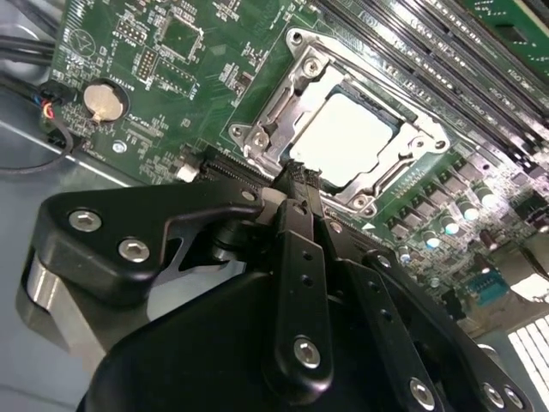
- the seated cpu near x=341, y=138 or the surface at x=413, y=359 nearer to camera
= surface at x=413, y=359
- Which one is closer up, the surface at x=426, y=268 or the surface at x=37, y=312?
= surface at x=37, y=312
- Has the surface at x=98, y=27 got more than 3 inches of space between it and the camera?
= yes
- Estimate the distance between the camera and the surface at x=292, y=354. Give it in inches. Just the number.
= 2.4
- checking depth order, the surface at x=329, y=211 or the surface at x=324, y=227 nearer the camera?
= surface at x=324, y=227
